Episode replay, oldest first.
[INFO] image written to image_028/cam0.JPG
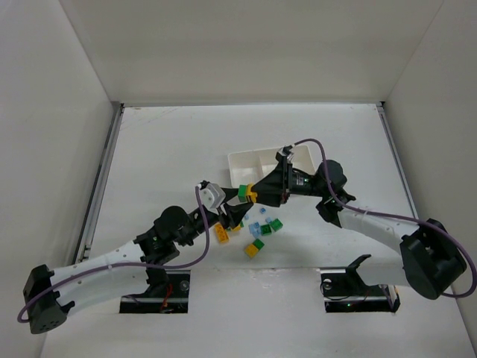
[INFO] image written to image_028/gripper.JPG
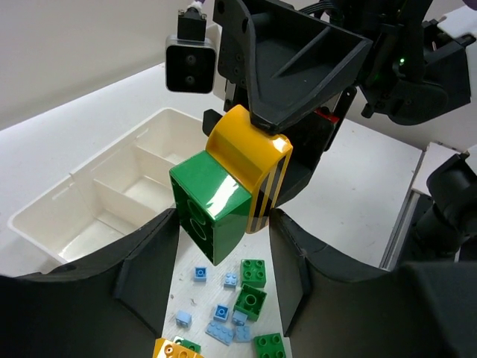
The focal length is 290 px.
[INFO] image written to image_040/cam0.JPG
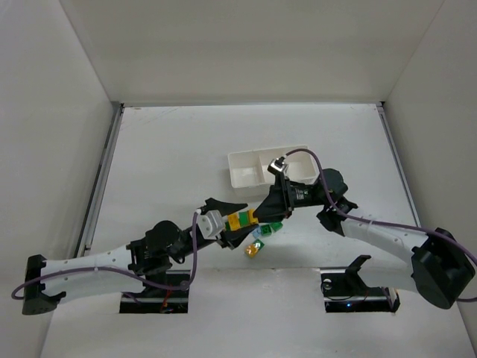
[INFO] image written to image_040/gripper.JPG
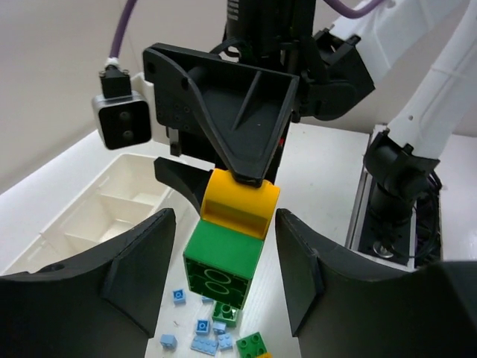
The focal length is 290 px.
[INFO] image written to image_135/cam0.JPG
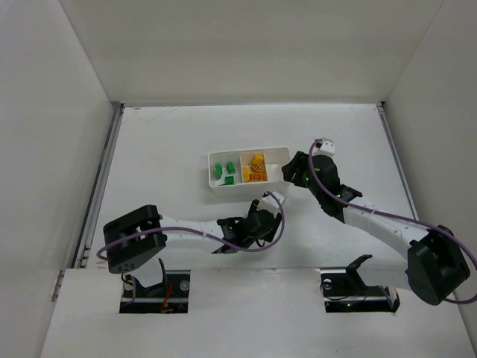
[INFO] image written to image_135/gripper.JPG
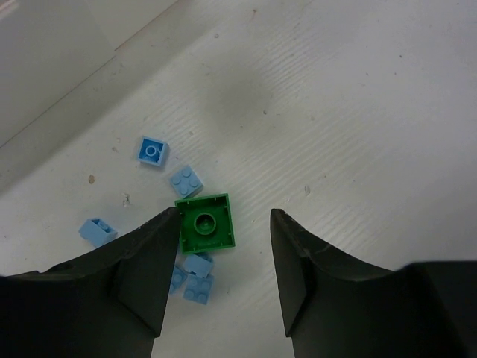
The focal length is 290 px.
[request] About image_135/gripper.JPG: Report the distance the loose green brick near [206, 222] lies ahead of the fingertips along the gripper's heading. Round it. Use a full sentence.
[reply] Measured along the approach axis, the fingertips are short of the loose green brick near [206, 222] by 0.01 m.
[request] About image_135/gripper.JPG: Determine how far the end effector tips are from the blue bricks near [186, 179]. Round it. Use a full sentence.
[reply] The gap between the jaw tips and the blue bricks near [186, 179] is about 0.05 m.
